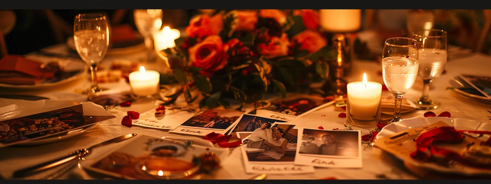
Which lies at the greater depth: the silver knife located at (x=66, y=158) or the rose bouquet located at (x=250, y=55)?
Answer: The rose bouquet.
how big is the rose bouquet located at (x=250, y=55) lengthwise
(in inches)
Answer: 13.4 in.
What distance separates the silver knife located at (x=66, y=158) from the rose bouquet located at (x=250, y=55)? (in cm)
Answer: 40.7 cm.
